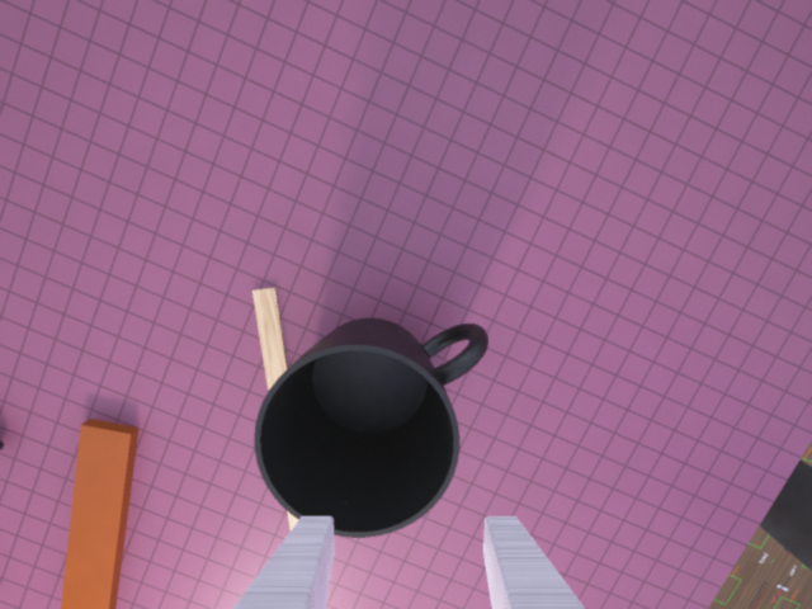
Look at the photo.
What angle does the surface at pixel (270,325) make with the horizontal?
0°

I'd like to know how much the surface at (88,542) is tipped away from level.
0°

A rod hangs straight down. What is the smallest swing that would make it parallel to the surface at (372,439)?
6°

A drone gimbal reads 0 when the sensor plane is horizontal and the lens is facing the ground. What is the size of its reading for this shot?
10°

